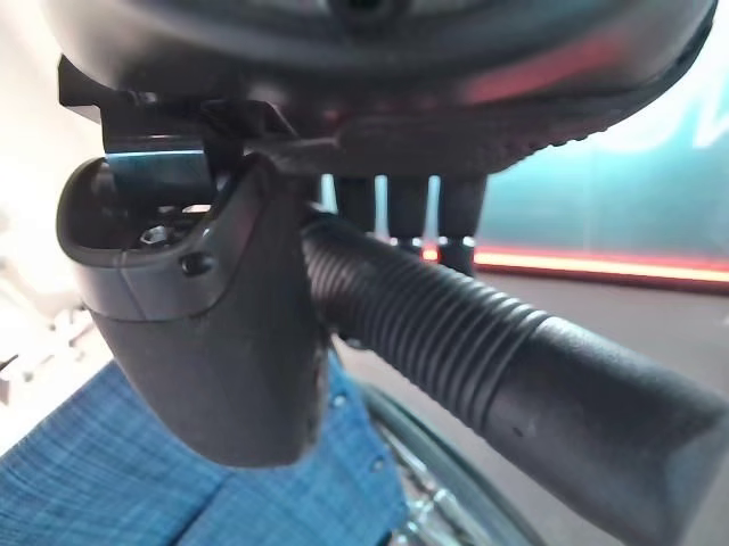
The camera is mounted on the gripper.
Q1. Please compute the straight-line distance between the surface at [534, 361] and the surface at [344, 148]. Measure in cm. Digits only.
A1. 4.8

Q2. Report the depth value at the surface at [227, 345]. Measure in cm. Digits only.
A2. 6.0

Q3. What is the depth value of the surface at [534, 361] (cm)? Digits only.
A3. 5.5

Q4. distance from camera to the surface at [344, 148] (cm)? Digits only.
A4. 6.1

